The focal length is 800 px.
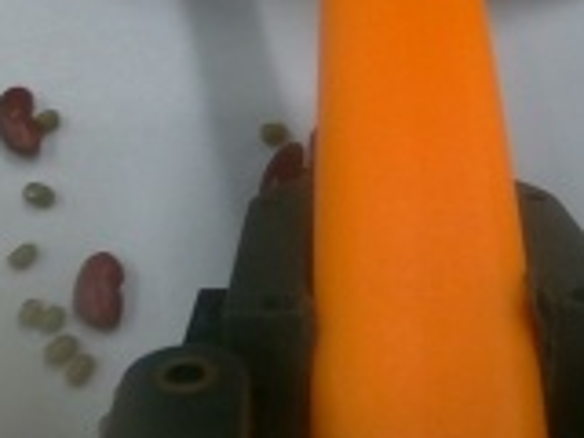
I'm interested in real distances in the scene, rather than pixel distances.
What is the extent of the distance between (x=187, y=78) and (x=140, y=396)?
4.69 inches

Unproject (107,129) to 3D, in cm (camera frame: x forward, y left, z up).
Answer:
(16.8, 3.9, 1.9)

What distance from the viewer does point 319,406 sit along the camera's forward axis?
7.7 cm

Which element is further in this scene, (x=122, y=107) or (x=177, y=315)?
(x=122, y=107)

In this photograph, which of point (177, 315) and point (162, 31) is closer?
point (177, 315)

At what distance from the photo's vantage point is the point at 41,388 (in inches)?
5.50

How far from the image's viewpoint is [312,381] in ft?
0.261

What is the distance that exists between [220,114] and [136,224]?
32 mm

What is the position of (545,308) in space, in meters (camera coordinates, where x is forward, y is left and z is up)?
(0.076, -0.025, -0.009)

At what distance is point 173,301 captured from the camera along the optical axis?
15.0 cm

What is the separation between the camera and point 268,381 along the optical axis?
7.8 centimetres

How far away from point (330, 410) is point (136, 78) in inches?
4.65

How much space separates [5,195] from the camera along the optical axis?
0.159 m

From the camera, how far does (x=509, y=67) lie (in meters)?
0.187

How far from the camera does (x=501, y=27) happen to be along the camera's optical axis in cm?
19.4

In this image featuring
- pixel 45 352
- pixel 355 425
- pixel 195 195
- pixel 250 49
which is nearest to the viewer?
pixel 355 425

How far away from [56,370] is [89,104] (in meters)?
0.060

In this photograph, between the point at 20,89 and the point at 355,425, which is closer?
the point at 355,425

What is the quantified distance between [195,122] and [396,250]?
0.101 meters

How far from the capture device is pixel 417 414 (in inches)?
2.84

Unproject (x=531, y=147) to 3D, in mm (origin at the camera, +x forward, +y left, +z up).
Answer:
(176, -54, 16)

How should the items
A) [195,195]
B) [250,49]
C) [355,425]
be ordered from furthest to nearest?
1. [250,49]
2. [195,195]
3. [355,425]

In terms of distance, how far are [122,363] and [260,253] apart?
0.064m
